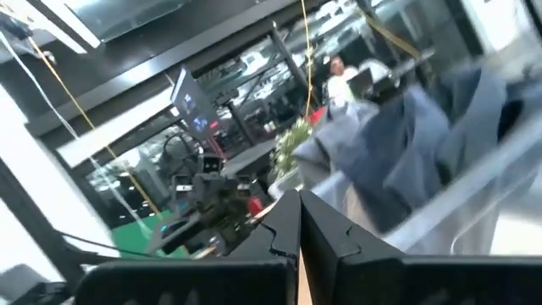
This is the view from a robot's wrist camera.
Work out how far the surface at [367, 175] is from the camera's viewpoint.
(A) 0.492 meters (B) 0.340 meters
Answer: (B) 0.340 meters
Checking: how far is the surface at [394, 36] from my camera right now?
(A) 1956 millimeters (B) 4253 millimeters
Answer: (B) 4253 millimeters
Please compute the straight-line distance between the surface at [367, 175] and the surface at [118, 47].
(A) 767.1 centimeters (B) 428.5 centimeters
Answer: (B) 428.5 centimeters
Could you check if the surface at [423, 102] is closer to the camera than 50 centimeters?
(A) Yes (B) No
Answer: (A) Yes
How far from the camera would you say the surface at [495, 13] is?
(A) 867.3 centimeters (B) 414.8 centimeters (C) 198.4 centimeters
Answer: (B) 414.8 centimeters
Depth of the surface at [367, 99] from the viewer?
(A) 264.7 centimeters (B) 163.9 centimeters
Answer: (A) 264.7 centimeters
